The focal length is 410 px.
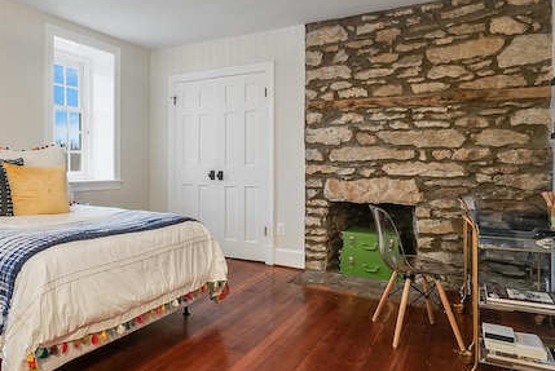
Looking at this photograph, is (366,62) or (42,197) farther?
(366,62)

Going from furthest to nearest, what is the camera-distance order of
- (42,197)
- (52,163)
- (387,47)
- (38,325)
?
1. (387,47)
2. (52,163)
3. (42,197)
4. (38,325)

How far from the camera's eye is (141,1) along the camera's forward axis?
3301 mm

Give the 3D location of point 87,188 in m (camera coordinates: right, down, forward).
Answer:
(-1.97, 0.03, 3.98)

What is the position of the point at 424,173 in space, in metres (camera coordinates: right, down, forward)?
(1.25, -0.11, 3.73)

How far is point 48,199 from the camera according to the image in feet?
8.67

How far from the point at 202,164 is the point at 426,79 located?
7.99ft

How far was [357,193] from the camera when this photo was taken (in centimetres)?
396

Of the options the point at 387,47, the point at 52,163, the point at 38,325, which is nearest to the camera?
the point at 38,325

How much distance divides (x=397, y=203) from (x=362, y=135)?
697 millimetres

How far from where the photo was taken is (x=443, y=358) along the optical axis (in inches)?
93.3

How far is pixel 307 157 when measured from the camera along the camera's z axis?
4129 millimetres

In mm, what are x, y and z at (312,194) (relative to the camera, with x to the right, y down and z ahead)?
(328, 86, 4132)

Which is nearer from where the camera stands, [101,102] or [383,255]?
[383,255]

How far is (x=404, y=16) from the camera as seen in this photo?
373cm

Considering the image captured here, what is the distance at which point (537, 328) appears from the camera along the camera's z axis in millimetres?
2875

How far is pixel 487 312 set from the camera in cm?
322

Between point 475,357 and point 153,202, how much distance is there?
3.83 meters

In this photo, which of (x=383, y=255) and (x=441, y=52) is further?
(x=441, y=52)

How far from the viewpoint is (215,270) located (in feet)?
8.70

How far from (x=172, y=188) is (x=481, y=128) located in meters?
3.23

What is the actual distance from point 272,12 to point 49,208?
100 inches

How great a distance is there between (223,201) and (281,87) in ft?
4.59
